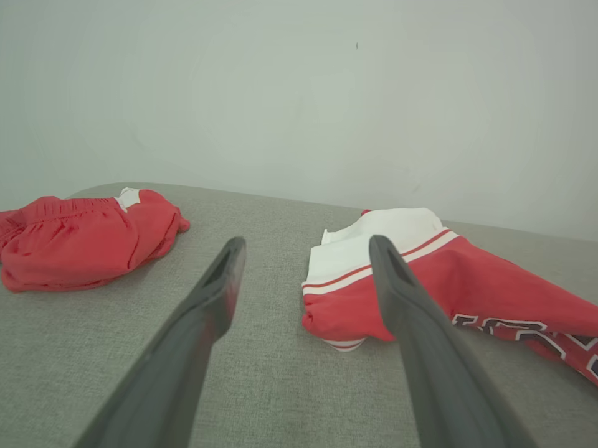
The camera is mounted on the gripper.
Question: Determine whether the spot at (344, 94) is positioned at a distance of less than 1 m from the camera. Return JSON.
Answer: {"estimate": true}

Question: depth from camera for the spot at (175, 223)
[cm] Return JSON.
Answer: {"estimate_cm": 32.6}

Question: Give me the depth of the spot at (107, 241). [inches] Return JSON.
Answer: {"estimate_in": 9.6}

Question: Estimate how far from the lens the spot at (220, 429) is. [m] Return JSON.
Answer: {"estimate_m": 0.178}

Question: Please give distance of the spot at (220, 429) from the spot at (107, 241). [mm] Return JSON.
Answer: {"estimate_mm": 168}

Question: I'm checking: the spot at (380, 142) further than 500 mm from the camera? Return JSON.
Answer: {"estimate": true}

